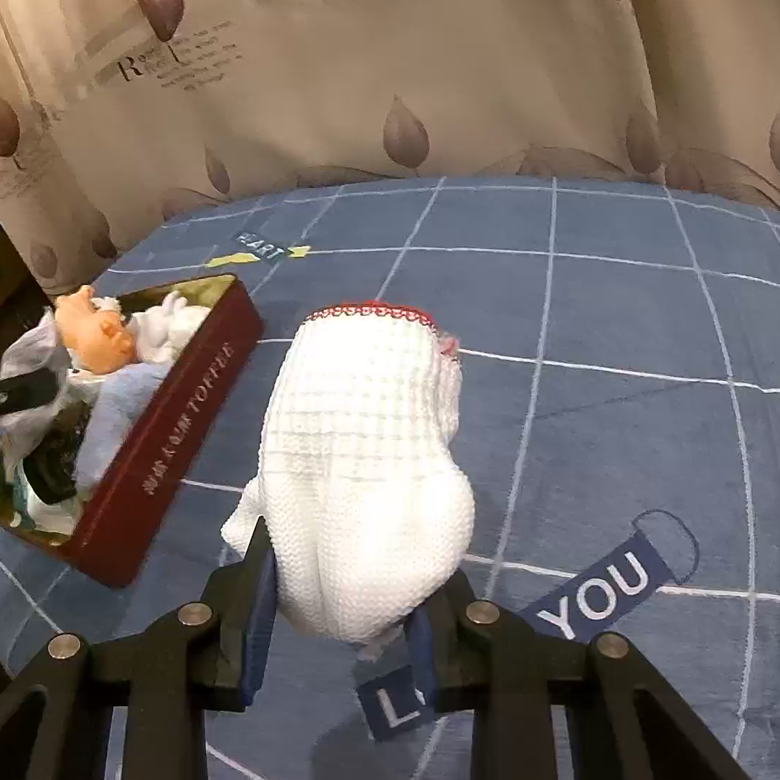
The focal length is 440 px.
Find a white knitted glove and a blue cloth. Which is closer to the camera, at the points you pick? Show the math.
White knitted glove: at (358, 488), depth ≈ 9.5 cm
Blue cloth: at (656, 352), depth ≈ 21.4 cm
Depths: 9.5 < 21.4
Closer: white knitted glove
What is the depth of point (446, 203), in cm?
39.6
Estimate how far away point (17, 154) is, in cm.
53.2
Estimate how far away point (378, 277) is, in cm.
34.4
